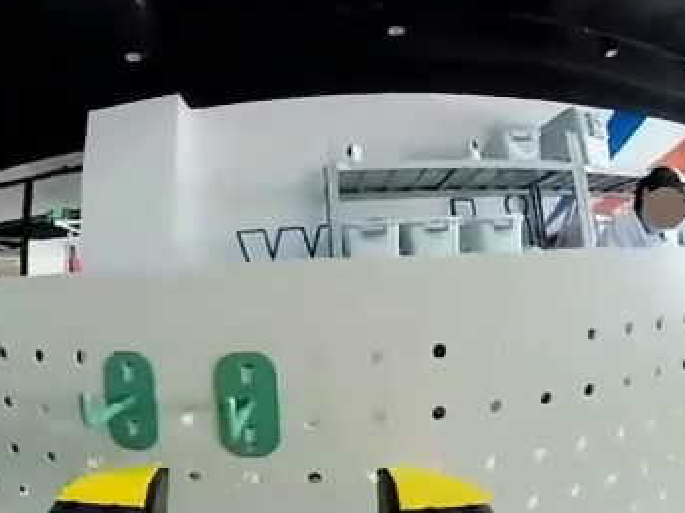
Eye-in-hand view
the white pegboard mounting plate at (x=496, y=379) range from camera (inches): 6.4
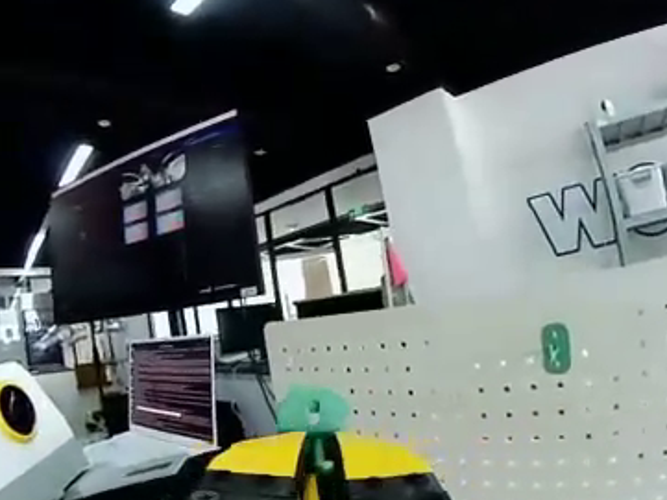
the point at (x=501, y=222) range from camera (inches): 105.0
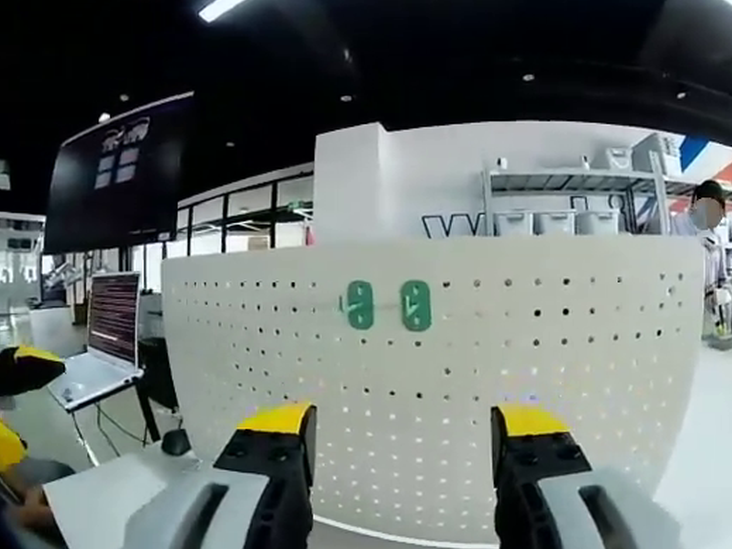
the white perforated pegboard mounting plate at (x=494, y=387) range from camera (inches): 9.0
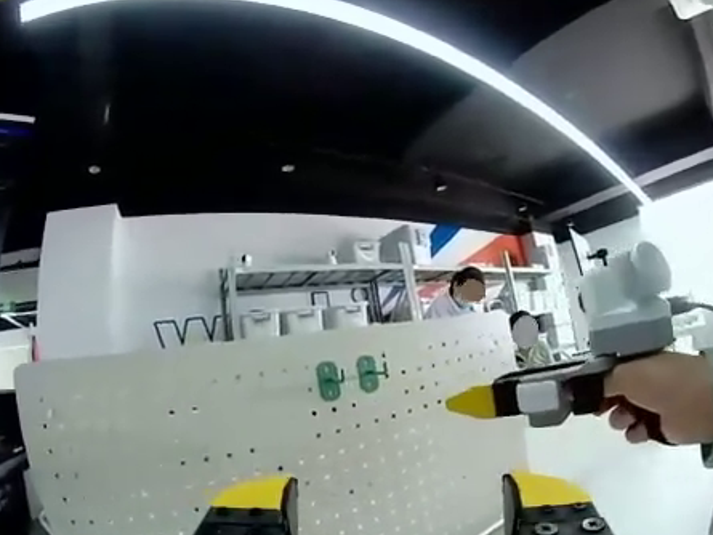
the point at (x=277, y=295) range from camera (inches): 115.9
